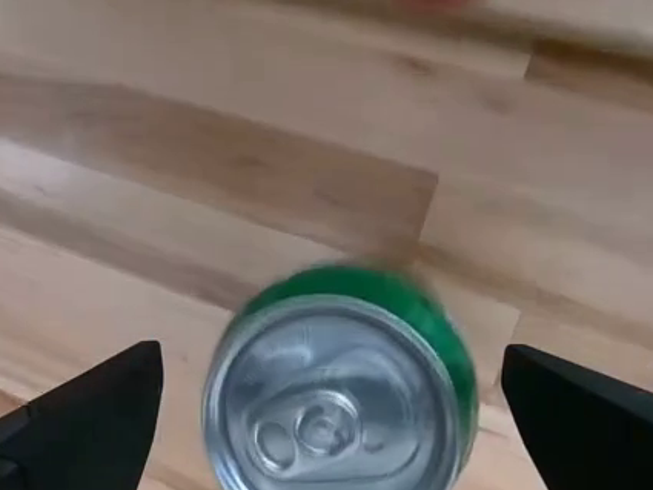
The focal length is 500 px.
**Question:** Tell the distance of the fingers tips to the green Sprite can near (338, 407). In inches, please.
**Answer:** Something like 0.4 in.

